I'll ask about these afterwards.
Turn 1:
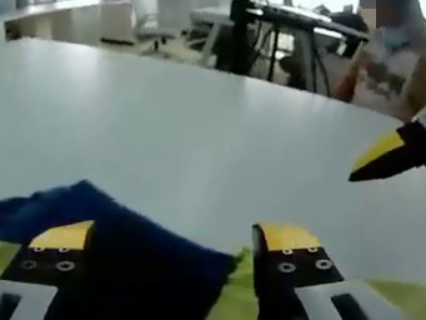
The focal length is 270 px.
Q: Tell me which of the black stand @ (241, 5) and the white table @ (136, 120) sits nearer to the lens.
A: The white table.
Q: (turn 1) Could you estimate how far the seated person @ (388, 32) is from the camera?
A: 691 mm.
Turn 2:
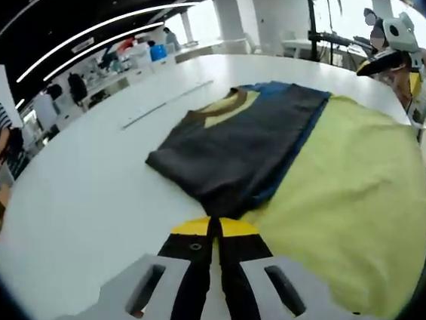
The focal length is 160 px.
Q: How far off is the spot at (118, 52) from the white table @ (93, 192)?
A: 6567 mm.
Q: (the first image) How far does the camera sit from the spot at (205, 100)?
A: 407 mm.
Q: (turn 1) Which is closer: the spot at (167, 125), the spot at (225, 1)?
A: The spot at (167, 125).
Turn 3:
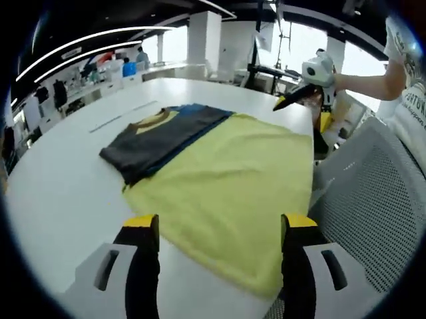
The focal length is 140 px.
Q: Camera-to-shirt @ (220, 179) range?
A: 212 mm.
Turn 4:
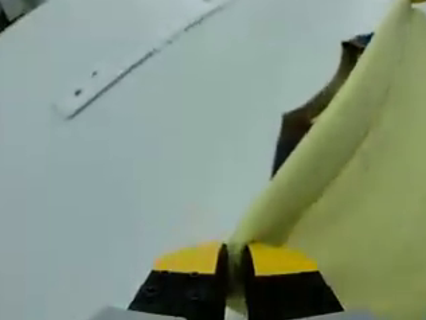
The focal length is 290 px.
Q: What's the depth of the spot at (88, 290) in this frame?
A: 169 mm.
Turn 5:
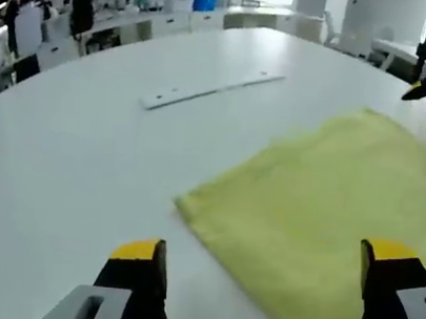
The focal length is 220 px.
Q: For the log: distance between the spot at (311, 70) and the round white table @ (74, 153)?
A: 526 mm.
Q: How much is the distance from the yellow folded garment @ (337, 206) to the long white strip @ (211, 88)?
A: 294 mm.
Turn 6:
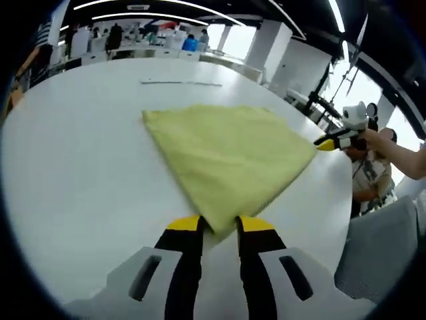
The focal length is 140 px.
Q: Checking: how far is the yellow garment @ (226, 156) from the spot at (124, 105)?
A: 223 mm.
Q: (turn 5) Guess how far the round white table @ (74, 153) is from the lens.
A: 263 mm.
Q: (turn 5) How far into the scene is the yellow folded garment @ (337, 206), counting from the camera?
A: 181 mm.
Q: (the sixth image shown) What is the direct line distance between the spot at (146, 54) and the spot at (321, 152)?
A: 2781 mm.
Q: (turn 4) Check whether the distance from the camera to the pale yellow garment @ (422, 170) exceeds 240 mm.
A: No.
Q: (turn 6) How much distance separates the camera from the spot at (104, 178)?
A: 116 mm.
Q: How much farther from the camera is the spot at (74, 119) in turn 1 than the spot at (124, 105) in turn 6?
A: 99 mm.
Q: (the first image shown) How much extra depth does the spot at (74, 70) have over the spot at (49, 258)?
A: 385 mm.
